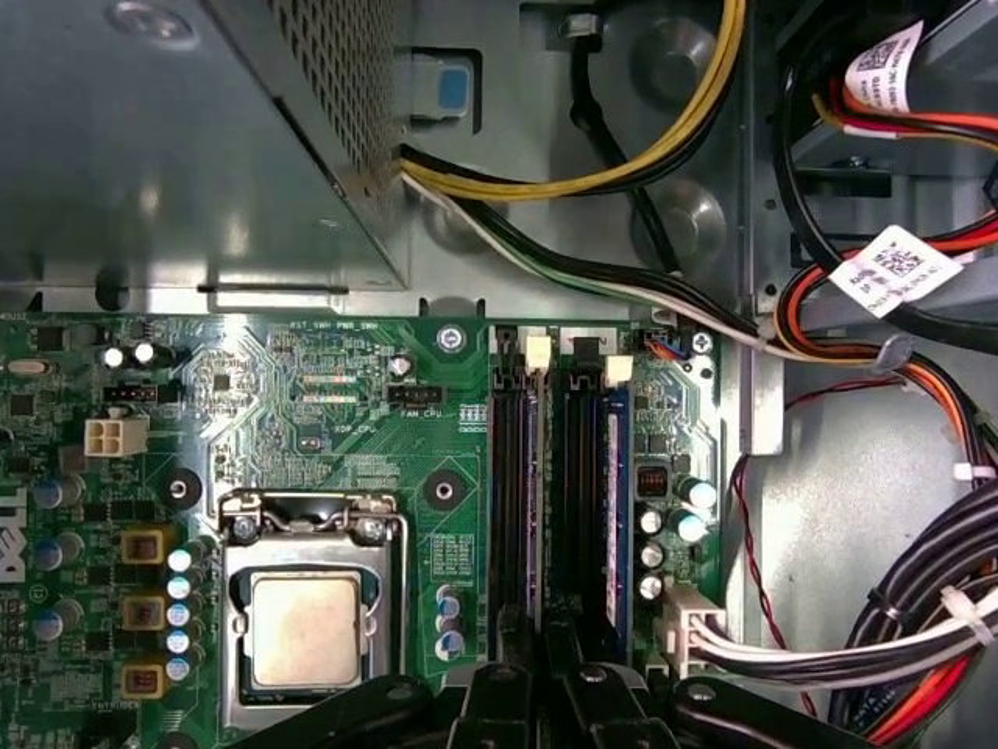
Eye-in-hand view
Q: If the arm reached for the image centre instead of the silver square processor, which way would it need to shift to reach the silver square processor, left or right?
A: left
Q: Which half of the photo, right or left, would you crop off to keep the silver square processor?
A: right
